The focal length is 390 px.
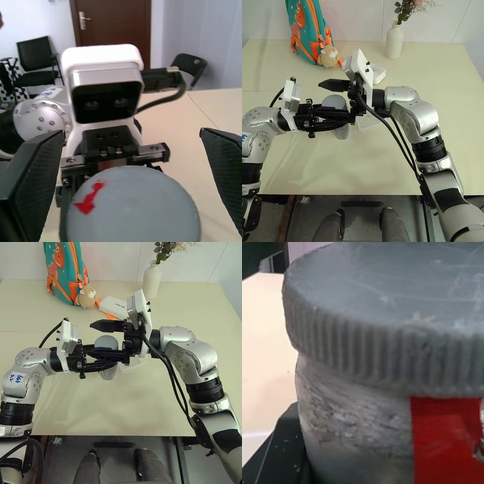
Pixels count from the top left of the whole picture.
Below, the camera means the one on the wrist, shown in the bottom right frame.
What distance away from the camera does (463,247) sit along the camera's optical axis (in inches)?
3.09

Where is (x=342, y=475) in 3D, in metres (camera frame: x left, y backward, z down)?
(0.003, -0.061, 0.018)

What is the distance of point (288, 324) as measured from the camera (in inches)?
2.50

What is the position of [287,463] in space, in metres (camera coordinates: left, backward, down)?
(0.013, -0.067, 0.017)

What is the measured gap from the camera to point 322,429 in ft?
0.20

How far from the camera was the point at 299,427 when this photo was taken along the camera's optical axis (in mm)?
75

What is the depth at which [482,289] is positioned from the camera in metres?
0.06

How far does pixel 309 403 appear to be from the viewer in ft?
0.21

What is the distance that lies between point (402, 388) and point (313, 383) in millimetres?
15

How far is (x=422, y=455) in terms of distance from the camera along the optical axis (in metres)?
0.06

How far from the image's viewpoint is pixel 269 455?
0.229 feet

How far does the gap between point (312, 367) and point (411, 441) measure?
0.061 ft
